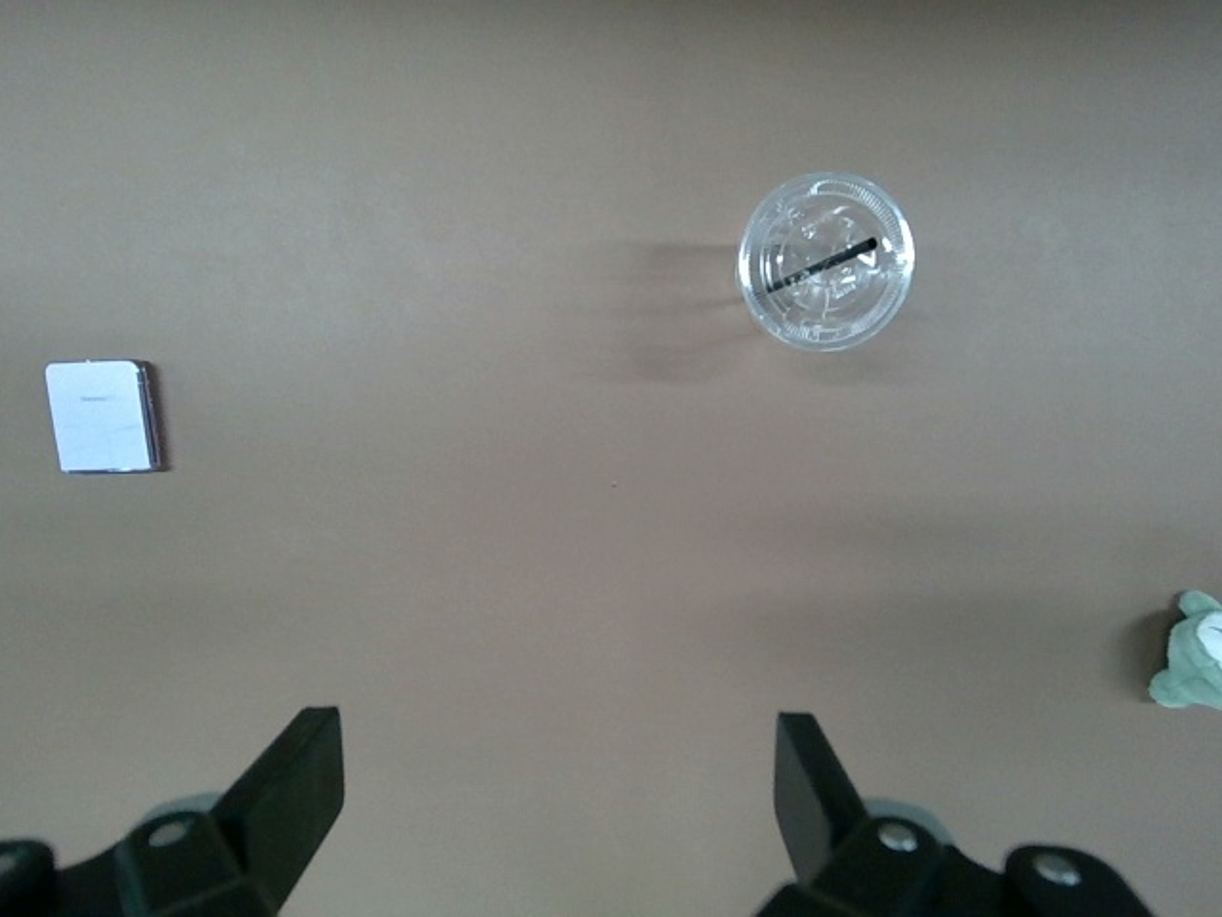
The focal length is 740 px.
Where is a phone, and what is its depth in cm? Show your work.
Pixel: (105, 415)
Edges: (98, 361), (109, 473)
Size in the image = sqrt((109 - 98)^2 + (473 - 361)^2) = 113 px
Physical size: about 8.6 cm
Depth = focal length * physical size / size in the image = 740 * 8.6 / 113 = 56.3 cm
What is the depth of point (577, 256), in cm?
55.4
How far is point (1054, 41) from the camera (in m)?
0.522
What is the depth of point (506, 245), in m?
0.553
